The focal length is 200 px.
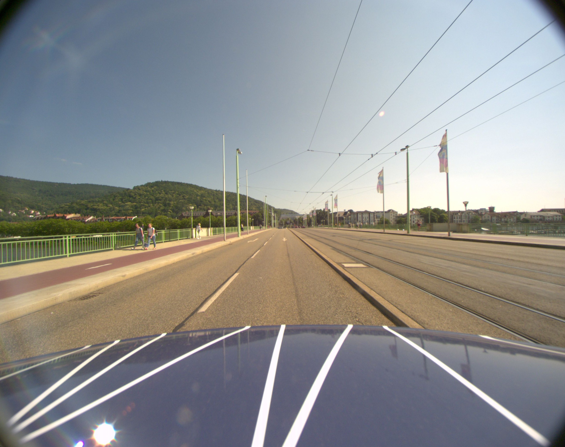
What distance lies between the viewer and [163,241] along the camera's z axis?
54.6ft

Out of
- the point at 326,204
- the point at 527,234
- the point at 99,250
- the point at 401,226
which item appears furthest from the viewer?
the point at 326,204

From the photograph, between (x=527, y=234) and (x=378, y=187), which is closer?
(x=527, y=234)

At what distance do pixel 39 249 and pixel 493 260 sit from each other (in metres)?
18.3

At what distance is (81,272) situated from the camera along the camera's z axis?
689 cm

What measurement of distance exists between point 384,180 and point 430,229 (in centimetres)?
929

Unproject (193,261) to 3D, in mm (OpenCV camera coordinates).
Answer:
(-4479, 1753, 9818)

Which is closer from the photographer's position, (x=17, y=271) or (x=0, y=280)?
(x=0, y=280)

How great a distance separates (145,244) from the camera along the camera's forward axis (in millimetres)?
12082

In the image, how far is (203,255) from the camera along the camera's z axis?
38.7 ft

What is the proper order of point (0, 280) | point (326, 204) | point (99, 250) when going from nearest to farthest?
point (0, 280) → point (99, 250) → point (326, 204)

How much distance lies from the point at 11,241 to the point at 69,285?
16.3ft

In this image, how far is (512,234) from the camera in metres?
17.4

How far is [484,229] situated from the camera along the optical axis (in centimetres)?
1983

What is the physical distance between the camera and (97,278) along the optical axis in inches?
241

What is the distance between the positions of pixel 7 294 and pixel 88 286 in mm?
1496

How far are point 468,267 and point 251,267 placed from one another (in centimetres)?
760

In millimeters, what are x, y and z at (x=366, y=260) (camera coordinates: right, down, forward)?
(3405, 1446, 8176)

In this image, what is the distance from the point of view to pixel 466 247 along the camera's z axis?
40.7ft

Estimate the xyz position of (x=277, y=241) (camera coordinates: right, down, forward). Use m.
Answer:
(-0.56, 1.53, 18.98)

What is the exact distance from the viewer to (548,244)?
1200 cm

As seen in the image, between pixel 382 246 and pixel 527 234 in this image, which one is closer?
pixel 382 246

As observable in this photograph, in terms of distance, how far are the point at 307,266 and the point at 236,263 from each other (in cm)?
329
